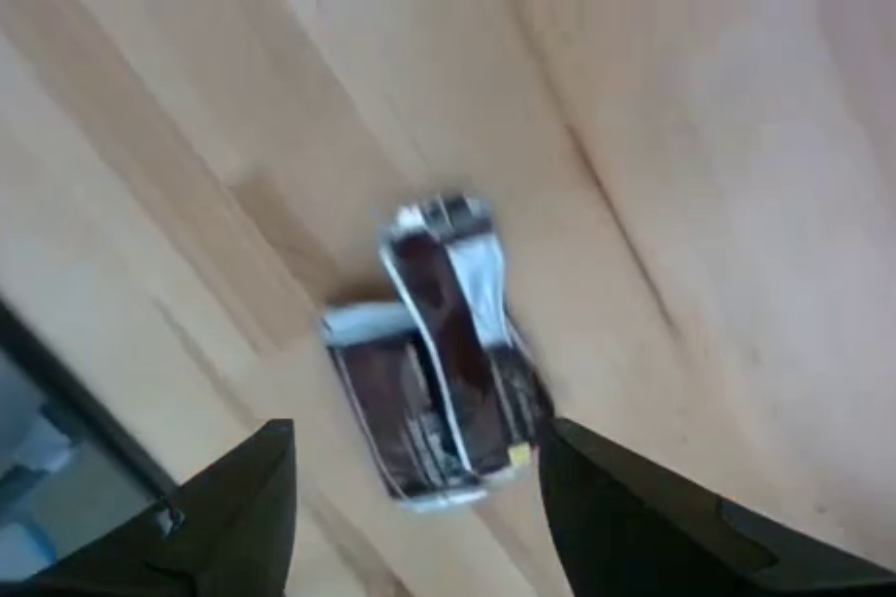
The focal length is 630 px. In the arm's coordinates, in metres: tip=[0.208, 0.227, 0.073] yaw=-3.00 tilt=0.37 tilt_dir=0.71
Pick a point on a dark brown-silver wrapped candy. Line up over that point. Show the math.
Dark brown-silver wrapped candy: at (441, 359)
Going straight down, the gripper lands at: (497, 294)
Error right in the picture ≈ -0.013 m
Error up in the picture ≈ -0.020 m
Picture right, in the arm's axes = (cos(yaw), sin(yaw)) = (cos(-3.00), sin(-3.00)) = (-0.990, -0.141)
Picture up, in the arm's axes = (-sin(yaw), cos(yaw)) = (0.141, -0.990)
Move = error right × picture right + error up × picture up = -0.013 × (-0.990, -0.141) + (-0.020) × (0.141, -0.990) = (0.010, 0.022) m
Goal = tip + move = (0.208, 0.227) + (0.010, 0.022) = (0.218, 0.249) m
Length of the move = √(0.010² + 0.022²) = 0.024 m
Lined up before the move (within 0.02 m)? 0.024 ≥ 0.02, so no
